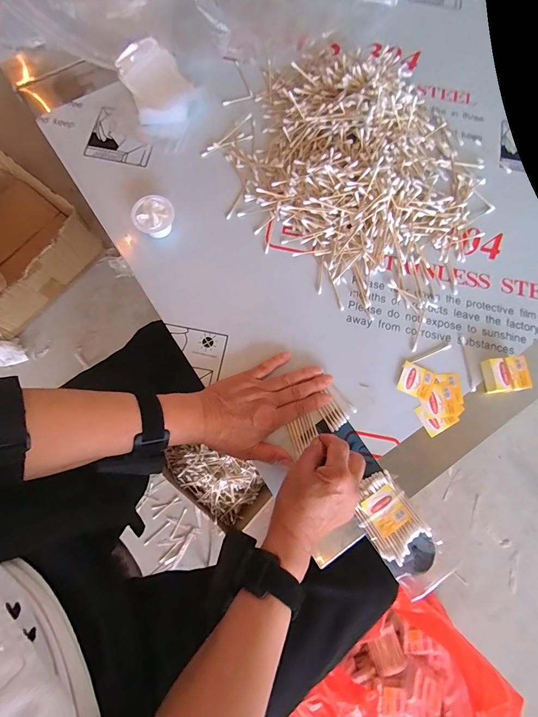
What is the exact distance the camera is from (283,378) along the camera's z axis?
0.416 metres

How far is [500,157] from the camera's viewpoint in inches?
20.38

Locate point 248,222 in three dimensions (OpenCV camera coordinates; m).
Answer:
(-0.029, -0.189, 0.480)

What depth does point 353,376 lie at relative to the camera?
17.24 inches

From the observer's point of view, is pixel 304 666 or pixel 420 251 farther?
pixel 420 251

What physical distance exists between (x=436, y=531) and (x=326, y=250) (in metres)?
0.709

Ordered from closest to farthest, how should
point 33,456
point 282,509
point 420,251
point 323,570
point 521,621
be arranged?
point 33,456 < point 282,509 < point 323,570 < point 420,251 < point 521,621

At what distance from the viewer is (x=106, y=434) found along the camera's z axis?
0.308 meters

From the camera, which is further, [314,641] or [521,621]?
[521,621]

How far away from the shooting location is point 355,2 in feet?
1.715

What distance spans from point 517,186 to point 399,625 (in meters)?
0.795

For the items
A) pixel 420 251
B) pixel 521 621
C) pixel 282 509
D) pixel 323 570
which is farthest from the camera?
pixel 521 621

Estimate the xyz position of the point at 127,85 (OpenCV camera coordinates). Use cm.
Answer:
(-20.2, -38.8, 49.2)

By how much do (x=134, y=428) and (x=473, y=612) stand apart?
90.3cm

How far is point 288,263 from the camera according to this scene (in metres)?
0.465

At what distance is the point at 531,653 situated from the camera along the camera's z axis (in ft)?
2.504

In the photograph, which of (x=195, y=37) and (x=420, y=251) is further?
(x=195, y=37)

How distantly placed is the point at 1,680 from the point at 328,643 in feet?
1.044

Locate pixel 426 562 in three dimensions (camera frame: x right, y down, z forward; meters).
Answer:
(0.172, 0.223, 0.378)

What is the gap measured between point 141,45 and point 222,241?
305 millimetres

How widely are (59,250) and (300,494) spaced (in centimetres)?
80.7

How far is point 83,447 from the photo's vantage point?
29.8 centimetres

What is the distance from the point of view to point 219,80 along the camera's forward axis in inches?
20.77
